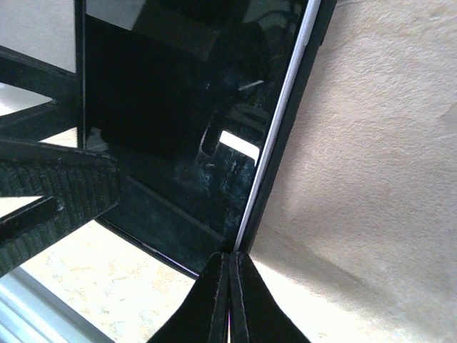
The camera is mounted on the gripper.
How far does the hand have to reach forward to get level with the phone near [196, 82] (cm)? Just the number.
1.6

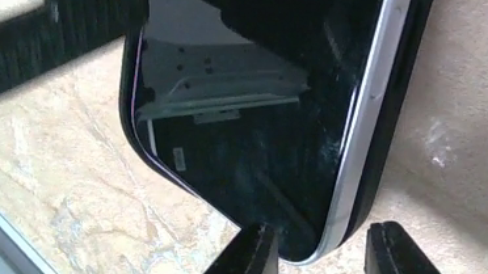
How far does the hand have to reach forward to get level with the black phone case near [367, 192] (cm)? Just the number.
1.9

